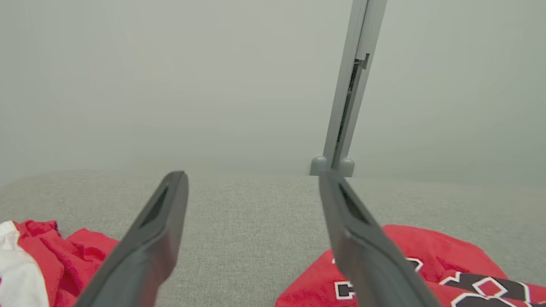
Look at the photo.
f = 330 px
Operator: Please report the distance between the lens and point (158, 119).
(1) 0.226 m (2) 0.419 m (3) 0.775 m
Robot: 3
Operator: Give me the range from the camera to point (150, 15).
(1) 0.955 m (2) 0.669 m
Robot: 2
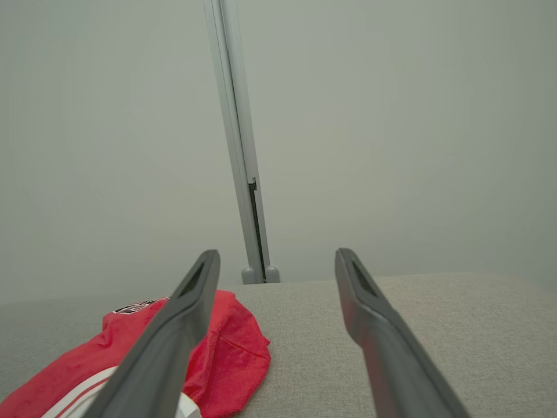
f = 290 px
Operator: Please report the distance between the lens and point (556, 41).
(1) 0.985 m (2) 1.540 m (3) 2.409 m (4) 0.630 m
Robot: 4
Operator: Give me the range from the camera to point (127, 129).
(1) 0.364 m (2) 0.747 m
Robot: 2
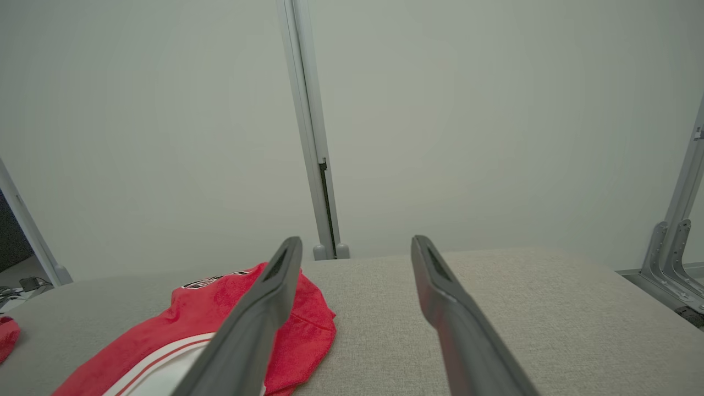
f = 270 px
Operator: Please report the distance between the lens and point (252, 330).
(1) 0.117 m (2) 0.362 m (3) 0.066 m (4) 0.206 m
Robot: 3
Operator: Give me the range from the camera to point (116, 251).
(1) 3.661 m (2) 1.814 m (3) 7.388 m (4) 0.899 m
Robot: 4
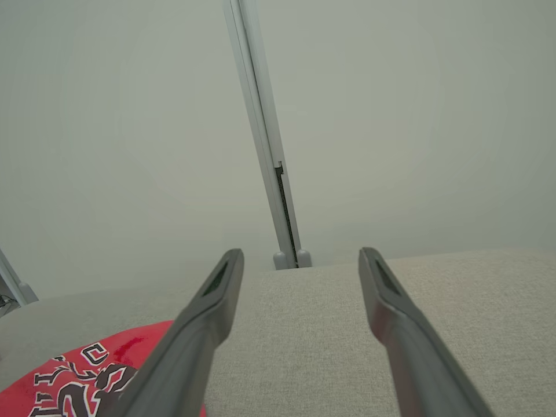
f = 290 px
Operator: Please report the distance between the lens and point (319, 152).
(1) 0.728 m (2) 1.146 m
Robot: 1
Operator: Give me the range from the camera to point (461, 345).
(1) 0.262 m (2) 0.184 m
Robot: 1
